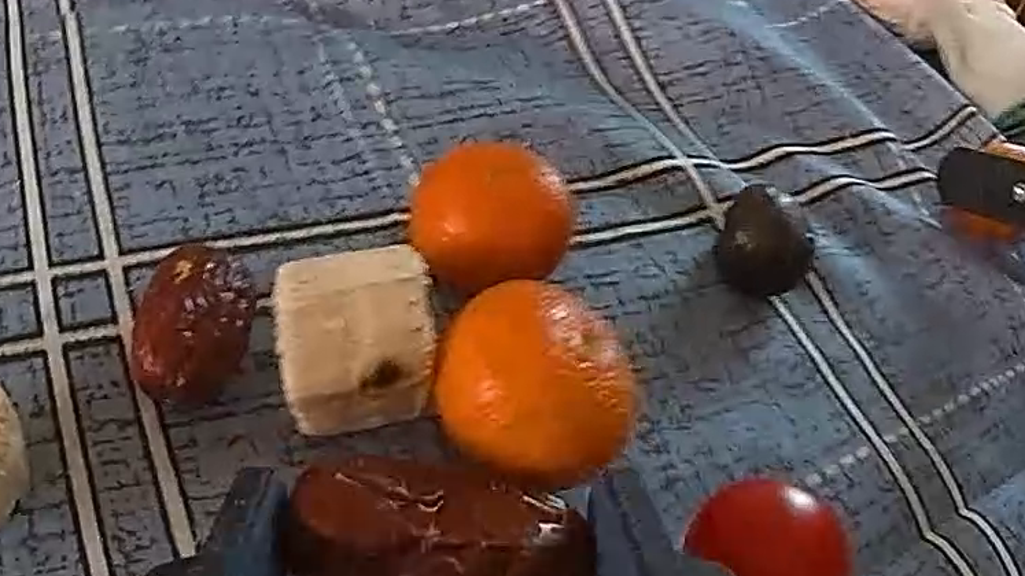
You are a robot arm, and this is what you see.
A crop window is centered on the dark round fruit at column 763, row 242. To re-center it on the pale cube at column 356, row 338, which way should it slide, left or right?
left
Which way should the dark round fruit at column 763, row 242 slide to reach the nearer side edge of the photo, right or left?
right
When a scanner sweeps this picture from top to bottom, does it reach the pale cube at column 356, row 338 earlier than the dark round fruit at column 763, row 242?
no
